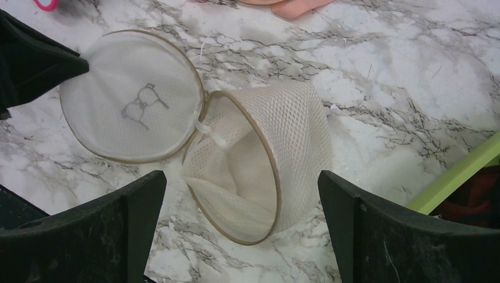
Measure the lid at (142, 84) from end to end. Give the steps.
True size ≈ 16.3 cm
Edge pixels: (95, 153), (172, 43)
Size in pixels = √((172 - 95)² + (153 - 43)²) = 134 px
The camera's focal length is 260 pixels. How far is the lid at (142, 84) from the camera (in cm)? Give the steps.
Depth = focal length · true size / size in pixels = 260 · 16.3 / 134 = 31.6 cm
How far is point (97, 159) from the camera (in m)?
0.351
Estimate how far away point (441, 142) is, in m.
0.313
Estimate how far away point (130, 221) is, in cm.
10.5
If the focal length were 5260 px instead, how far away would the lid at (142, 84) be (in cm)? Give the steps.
Depth = focal length · true size / size in pixels = 5260 · 16.3 / 134 = 639.8 cm
